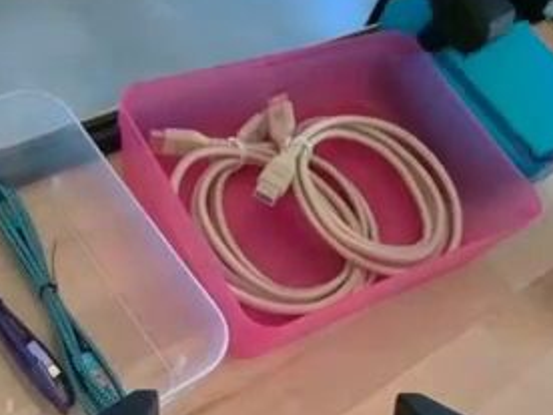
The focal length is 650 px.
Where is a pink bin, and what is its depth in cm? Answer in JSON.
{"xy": [361, 77], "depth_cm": 53.3}
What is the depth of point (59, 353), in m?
0.38
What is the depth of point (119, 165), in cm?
45.1
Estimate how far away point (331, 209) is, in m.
0.48
